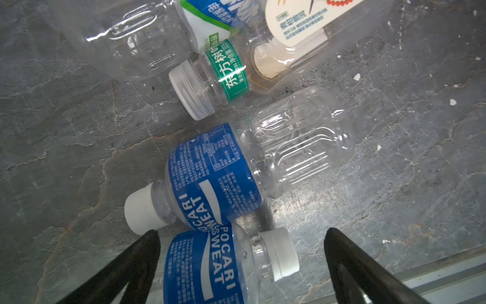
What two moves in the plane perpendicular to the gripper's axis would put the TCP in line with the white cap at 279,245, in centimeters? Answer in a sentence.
The gripper should go 2.8 centimetres right and 3.0 centimetres down.

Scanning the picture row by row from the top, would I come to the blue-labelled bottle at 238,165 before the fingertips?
Yes.

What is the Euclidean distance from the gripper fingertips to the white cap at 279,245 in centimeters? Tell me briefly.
4.5 centimetres.

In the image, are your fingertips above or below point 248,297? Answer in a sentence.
In the image, the fingertips are above point 248,297.

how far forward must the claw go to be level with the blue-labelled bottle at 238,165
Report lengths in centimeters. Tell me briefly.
Still 2.4 centimetres.

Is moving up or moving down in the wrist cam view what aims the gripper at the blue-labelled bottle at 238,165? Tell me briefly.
Up, toward the blue-labelled bottle at 238,165.

